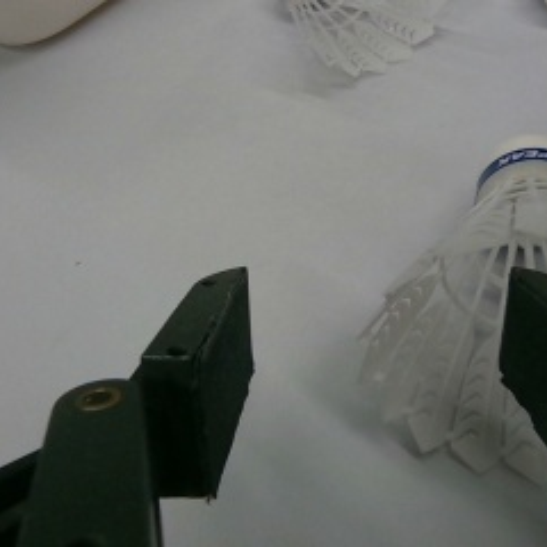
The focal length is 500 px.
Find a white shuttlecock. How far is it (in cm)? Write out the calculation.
Location: (363, 33)
Opposite edges: (306, 38), (427, 38)
Size in pixels = 427 - 306 = 121 px
Real size ≈ 4.9 cm
Depth = focal length * real size / size in pixels = 500 * 4.9 / 121 = 20.2 cm
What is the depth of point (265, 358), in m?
0.128
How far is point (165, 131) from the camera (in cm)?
18.5
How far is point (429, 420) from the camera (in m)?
0.112
